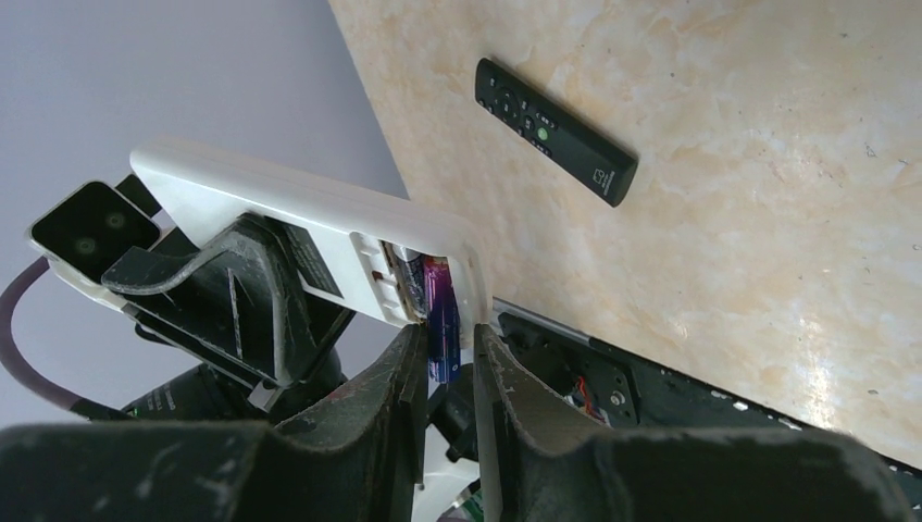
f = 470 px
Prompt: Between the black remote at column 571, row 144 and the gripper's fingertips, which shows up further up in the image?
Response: the black remote at column 571, row 144

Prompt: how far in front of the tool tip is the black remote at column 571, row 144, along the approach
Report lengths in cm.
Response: 18.9cm

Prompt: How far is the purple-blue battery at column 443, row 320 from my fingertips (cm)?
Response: 1.4cm

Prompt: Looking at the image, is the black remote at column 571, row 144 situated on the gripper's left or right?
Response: right

